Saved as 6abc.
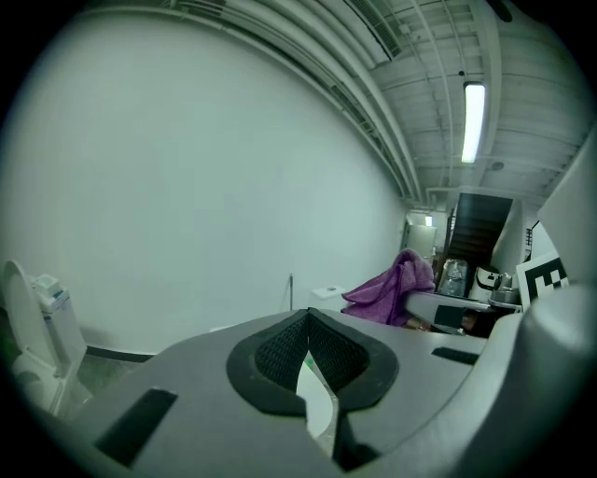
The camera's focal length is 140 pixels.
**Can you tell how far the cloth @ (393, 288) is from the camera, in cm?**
15.5 cm

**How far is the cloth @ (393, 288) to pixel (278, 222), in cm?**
99.6 cm

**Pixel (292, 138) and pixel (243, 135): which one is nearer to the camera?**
pixel (243, 135)

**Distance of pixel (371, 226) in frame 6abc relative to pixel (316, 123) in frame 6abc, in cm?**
160.8 cm

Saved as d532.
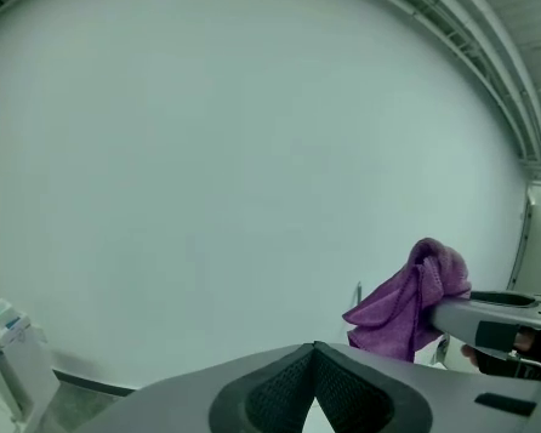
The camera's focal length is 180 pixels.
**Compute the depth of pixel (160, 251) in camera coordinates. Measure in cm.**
69.6 cm

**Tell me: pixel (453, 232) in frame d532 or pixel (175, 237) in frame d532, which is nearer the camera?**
pixel (175, 237) in frame d532

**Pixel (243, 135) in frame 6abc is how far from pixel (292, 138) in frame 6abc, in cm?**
41.0 cm

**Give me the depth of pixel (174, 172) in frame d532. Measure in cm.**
69.1 cm

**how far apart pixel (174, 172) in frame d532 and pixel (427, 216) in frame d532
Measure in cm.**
131.2 cm

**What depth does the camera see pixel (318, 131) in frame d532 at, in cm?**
75.5 cm

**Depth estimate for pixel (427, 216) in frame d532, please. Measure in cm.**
86.3 cm

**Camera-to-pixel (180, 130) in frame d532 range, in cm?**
68.5 cm

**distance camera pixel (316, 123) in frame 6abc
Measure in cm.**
113.8 cm

